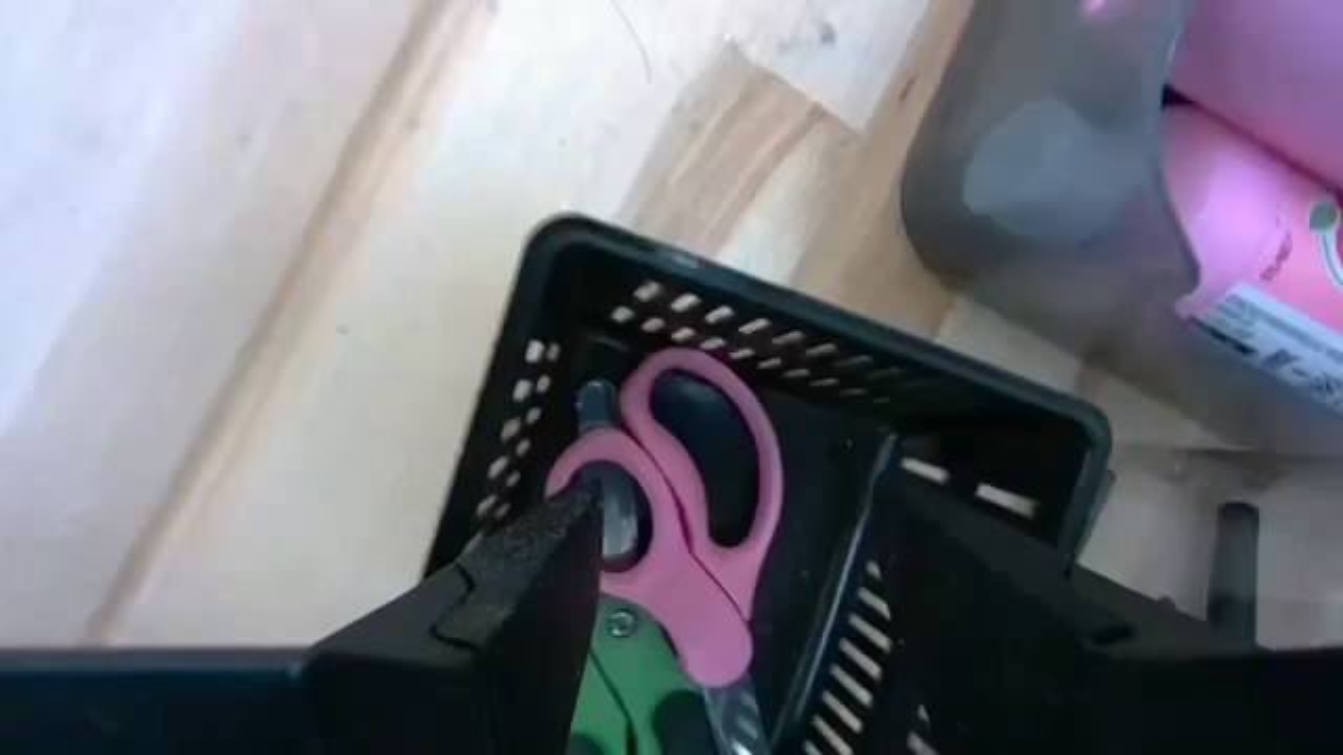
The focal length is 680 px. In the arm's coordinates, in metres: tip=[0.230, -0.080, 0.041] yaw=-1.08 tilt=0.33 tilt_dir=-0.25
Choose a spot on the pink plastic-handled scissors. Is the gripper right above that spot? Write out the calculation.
Pink plastic-handled scissors: pixel (693, 577)
Going straight down, the gripper lands at: (688, 458)
Offset right in the image ≈ 0.001 m
Offset up in the image ≈ -0.026 m
Image right, in the arm's axes = (cos(yaw), sin(yaw)) = (cos(-1.08), sin(-1.08)) = (0.471, -0.882)
Image up, in the arm's axes = (-sin(yaw), cos(yaw)) = (0.882, 0.471)
Move = offset right × image right + offset up × image up = 0.001 × (0.471, -0.882) + (-0.026) × (0.882, 0.471) = (-0.022, -0.013) m
New position = tip + move = (0.230, -0.080) + (-0.022, -0.013) = (0.208, -0.093) m
Distance to move = √((-0.022)² + (-0.013)²) = 0.026 m
Lined up (within 0.02 m)? 0.026 ≥ 0.02, so no
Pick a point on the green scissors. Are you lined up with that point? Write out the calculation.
Green scissors: pixel (641, 714)
Going straight down, the gripper lands at: (688, 458)
Offset right in the image ≈ -0.010 m
Offset up in the image ≈ -0.059 m
Image right, in the arm's axes = (cos(yaw), sin(yaw)) = (cos(-1.08), sin(-1.08)) = (0.471, -0.882)
Image up, in the arm's axes = (-sin(yaw), cos(yaw)) = (0.882, 0.471)
Move = offset right × image right + offset up × image up = -0.010 × (0.471, -0.882) + (-0.059) × (0.882, 0.471) = (-0.057, -0.019) m
New position = tip + move = (0.230, -0.080) + (-0.057, -0.019) = (0.173, -0.099) m
Distance to move = √((-0.057)² + (-0.019)²) = 0.060 m
Lined up (within 0.02 m)? 0.060 ≥ 0.02, so no
